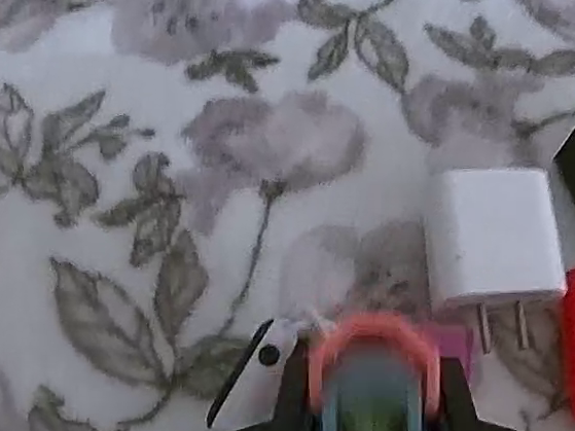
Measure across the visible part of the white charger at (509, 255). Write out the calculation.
True size ≈ 4.1 cm
Endpoints: (428, 265), (559, 250)
Size in the image = √((559 − 428)² + (265 − 250)²) = 132 px
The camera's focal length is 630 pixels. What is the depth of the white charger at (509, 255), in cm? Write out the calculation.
Depth = focal length × true size ÷ size in the image = 630 × 4.1 ÷ 132 = 19.6 cm
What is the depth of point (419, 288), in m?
0.208
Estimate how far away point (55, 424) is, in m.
0.177
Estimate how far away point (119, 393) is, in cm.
18.4
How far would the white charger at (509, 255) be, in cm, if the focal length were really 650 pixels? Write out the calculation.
Depth = focal length × true size ÷ size in the image = 650 × 4.1 ÷ 132 = 20.2 cm
